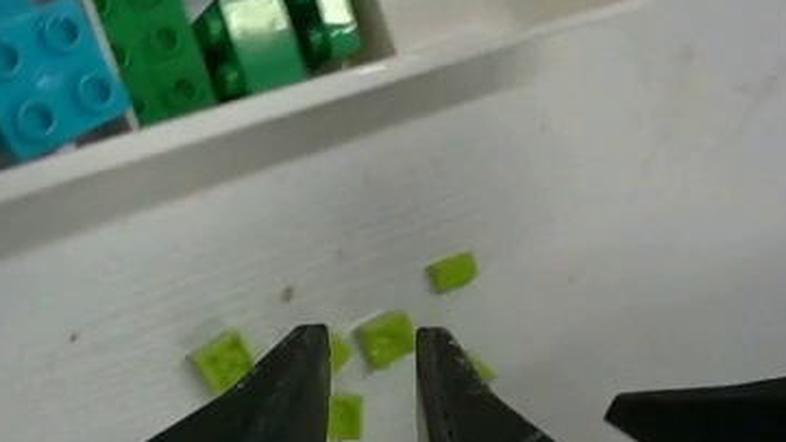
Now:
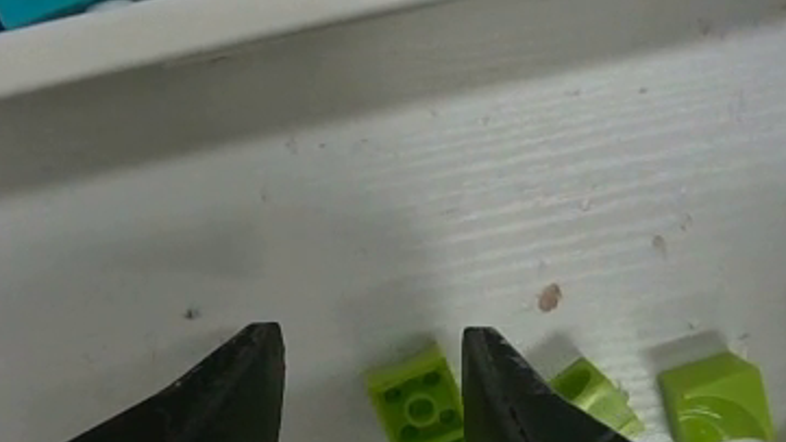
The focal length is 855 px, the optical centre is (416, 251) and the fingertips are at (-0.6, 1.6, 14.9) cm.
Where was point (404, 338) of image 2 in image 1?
[208, 330]
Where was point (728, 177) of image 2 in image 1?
[368, 214]
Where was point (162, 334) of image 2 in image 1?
[57, 352]
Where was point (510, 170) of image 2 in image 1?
[253, 225]
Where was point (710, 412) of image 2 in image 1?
[386, 342]
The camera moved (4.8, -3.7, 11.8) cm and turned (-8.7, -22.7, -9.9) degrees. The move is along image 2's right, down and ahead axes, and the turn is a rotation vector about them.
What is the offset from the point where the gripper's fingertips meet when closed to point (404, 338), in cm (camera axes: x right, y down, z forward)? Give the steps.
Match in image 1: (208, 330)
Lens distortion: small
Corrected for the turn = (208, 330) rotated by (8.7, 22.7, 9.9) degrees = (552, 192)
Shift in x = 552 - 404 = 148 px
Pixels from centre = 552 - 416 = 136 px
Depth = (focal length * move right - pixels from centre * move ahead) / shift = (855 * 4.8 - 136 * 11.8) / 148 = (4104 - 1604.8) / 148 = 2499.2 / 148 = 16.9 cm
Right of the camera = (x - centre x) * depth / focal length = (404 - 416) * 16.9 / 855 = -0.2 cm
Down from the camera = (y - centre y) * depth / focal length = (338 - 251) * 16.9 / 855 = 1.7 cm
From the fingertips = (right, down, depth) - fingertips = (-0.2, 1.7, 16.9) - (-0.6, 1.6, 14.9) = (0.4, 0.1, 2.0) cm
Between the fingers? maybe
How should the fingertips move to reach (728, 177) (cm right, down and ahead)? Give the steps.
Match in image 1: (368, 214)
Lens distortion: small
Corrected for the turn = (368, 214) rotated by (8.7, 22.7, 9.9) degrees = (740, 97)
Shift in y = 97 - 177 = -80 px
Pixels from centre = 97 - 251 = -154 px
Depth = (focal length * move down - pixels from centre * move ahead) / shift = (855 * (-3.7) - (-154) * 11.8) / (-80) = (-3163.5 - (-1817.2)) / (-80) = -1346.3 / (-80) = 16.8 cm
Right of the camera = (x - centre x) * depth / focal length = (728 - 416) * 16.8 / 855 = 6.1 cm
Down from the camera = (y - centre y) * depth / focal length = (177 - 251) * 16.8 / 855 = -1.5 cm
From the fingertips = (right, down, depth) - fingertips = (6.1, -1.5, 16.8) - (-0.6, 1.6, 14.9) = (6.7, -3.1, 1.9) cm
Between the fingers? no
